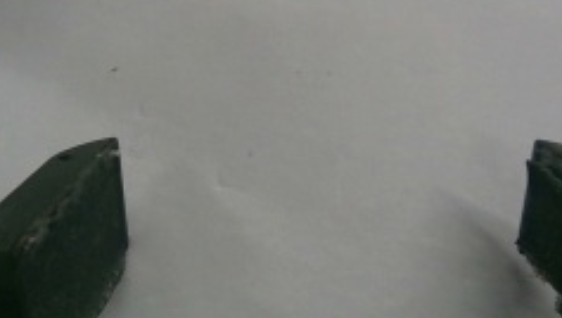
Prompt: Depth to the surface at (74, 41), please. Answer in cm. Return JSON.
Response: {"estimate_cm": 13.6}

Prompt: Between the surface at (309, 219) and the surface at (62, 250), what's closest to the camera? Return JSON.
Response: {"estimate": "surface at (62, 250)"}

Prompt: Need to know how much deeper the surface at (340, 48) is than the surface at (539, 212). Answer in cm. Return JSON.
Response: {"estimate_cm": 4.9}

